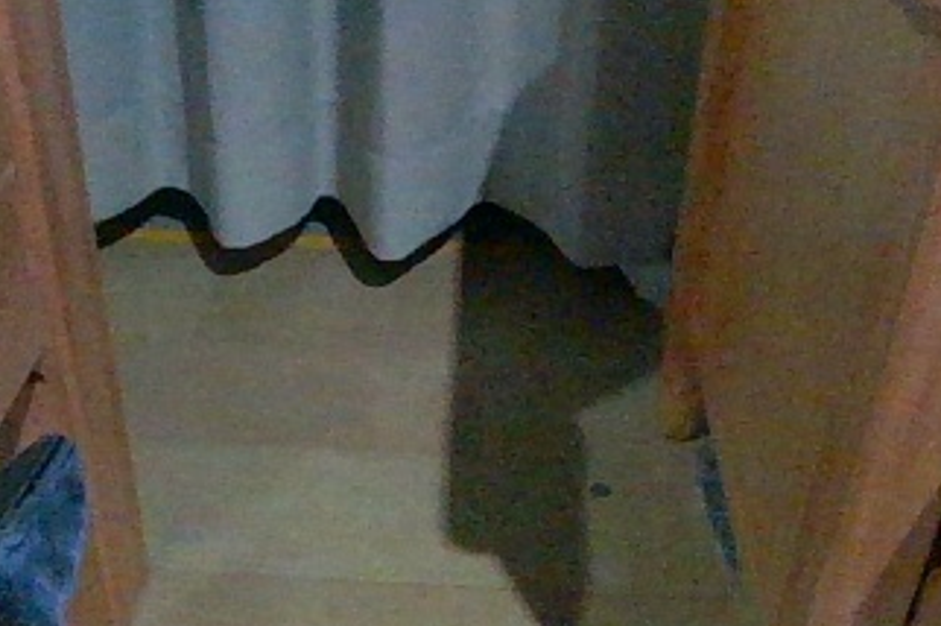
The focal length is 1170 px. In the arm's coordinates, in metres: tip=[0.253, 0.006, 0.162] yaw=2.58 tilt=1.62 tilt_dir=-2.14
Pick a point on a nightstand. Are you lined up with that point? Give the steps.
Nightstand: at (881, 258)
Where the gripper would land if lowered vertically: below the picture
Error right in the picture ≈ 0.145 m
Error up in the picture ≈ 0.265 m
Picture right, in the arm's axes = (cos(yaw), sin(yaw)) = (cos(2.58), sin(2.58)) = (-0.846, 0.533)
Picture up, in the arm's axes = (-sin(yaw), cos(yaw)) = (-0.533, -0.846)
Move = error right × picture right + error up × picture up = 0.145 × (-0.846, 0.533) + 0.265 × (-0.533, -0.846) = (-0.264, -0.147) m
New position = tip + move = (0.253, 0.006) + (-0.264, -0.147) = (-0.011, -0.141) m
Length of the move = √((-0.264)² + (-0.147)²) = 0.302 m
Lined up (within 0.02 m)? 0.302 ≥ 0.02, so no
